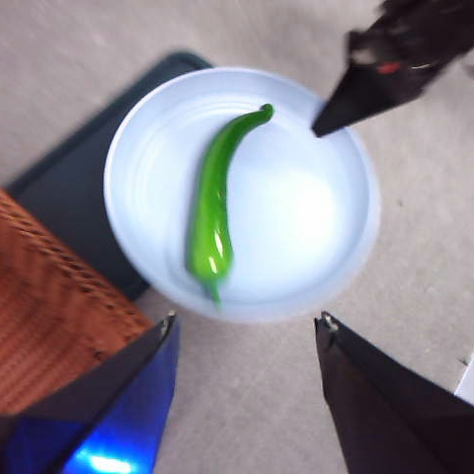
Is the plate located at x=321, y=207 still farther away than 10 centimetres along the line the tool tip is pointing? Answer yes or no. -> Yes.
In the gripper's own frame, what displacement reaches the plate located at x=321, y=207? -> Right by 5.7 centimetres, down by 3.0 centimetres and forward by 22.6 centimetres.
